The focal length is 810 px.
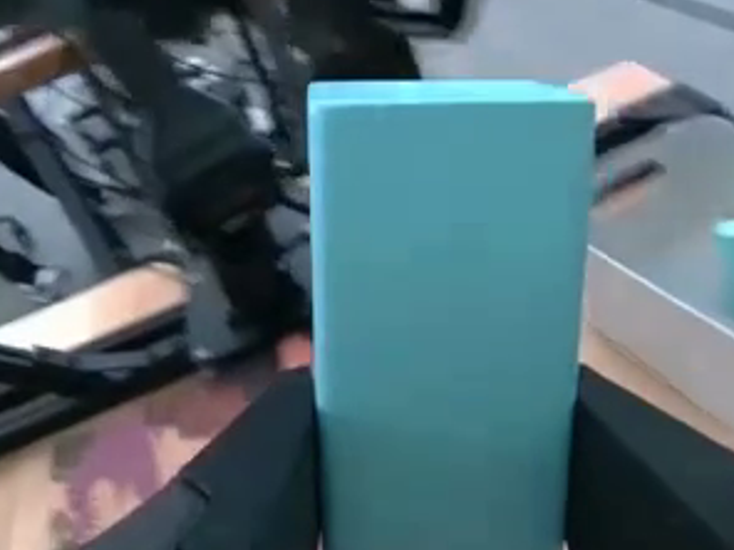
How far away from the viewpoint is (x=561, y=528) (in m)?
0.096

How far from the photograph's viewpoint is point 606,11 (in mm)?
2983

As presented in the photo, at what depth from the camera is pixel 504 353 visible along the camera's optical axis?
3.43 inches

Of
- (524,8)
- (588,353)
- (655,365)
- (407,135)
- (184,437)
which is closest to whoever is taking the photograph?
(407,135)

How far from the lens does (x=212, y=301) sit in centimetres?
61.1

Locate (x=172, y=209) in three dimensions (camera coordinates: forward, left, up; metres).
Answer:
(0.535, 0.130, 0.044)

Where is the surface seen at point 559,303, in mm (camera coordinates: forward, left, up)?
(85, -20, -3)

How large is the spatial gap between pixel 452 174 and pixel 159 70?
19.07 inches

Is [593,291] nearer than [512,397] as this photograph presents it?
No

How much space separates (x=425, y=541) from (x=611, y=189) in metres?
0.453

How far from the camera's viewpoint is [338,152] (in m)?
0.078

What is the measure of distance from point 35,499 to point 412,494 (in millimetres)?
508

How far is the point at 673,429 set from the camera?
0.085m

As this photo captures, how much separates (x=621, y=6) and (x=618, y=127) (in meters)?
2.616

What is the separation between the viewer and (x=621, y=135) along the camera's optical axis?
2.092ft

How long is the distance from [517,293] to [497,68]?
116.13 inches

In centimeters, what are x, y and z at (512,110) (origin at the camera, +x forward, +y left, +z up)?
(7.8, -1.4, 1.6)

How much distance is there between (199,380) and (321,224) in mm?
511

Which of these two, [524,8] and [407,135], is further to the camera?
[524,8]

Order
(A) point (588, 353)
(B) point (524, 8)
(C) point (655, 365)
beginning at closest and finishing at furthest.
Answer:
(C) point (655, 365)
(A) point (588, 353)
(B) point (524, 8)

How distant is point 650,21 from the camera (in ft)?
9.171

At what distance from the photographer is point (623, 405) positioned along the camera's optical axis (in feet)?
0.299

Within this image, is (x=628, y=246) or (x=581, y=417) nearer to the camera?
(x=581, y=417)
